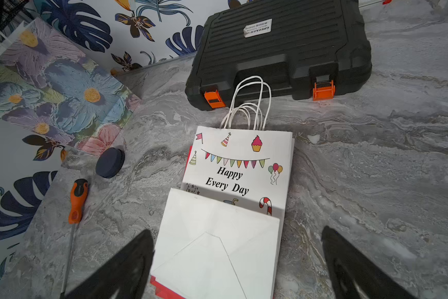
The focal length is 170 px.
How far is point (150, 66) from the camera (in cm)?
68.0
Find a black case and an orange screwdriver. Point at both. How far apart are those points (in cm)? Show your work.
Black case: pixel (315, 44), depth ≈ 33.0 cm
Orange screwdriver: pixel (79, 188), depth ≈ 47.5 cm
Difference across the image ≈ 65.3 cm
Depth difference = 47.5 - 33.0 = 14.5 cm
Total distance = √(difference across the image² + depth difference²) = √(65.3² + 14.5²) = 66.9 cm
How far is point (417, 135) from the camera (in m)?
0.274
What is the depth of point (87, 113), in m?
0.481
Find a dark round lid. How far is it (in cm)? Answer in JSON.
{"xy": [110, 160], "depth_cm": 48.0}
